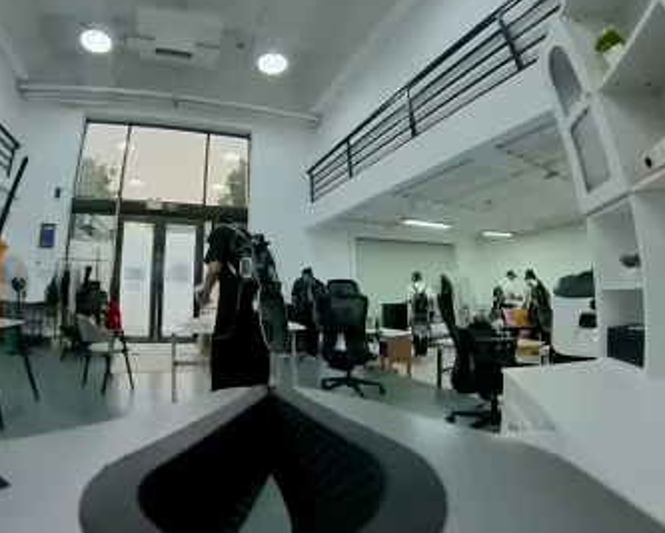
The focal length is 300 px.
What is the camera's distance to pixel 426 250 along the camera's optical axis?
21.766ft

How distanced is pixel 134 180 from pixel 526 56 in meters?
6.072

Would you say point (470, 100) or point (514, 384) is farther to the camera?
point (470, 100)

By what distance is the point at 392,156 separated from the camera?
3850 mm

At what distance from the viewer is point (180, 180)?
514.3cm

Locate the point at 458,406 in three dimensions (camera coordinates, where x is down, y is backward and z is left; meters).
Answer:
(1.269, -2.638, -1.172)

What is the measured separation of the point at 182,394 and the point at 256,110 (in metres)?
5.216

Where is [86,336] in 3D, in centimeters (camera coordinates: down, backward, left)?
(72.8, -229.4, 231.6)

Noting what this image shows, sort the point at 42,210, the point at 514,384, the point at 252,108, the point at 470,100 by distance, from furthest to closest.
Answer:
1. the point at 252,108
2. the point at 42,210
3. the point at 470,100
4. the point at 514,384

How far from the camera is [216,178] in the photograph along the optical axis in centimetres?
547.8

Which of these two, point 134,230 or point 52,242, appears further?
point 134,230

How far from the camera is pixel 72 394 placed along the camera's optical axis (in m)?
2.062

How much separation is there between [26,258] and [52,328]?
125.5 centimetres

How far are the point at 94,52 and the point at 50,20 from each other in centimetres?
94.0

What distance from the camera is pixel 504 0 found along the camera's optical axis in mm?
2382

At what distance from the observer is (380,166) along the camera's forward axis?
160.25 inches

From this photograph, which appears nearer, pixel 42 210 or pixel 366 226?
pixel 42 210

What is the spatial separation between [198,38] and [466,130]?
432.0 cm

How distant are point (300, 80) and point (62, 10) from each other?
4475mm

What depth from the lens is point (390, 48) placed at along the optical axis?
396.2 cm

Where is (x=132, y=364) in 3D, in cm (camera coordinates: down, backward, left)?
(136.3, -339.0, 258.9)

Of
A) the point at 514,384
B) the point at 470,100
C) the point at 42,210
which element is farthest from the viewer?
the point at 42,210

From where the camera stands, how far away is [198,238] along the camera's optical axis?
5.325 m
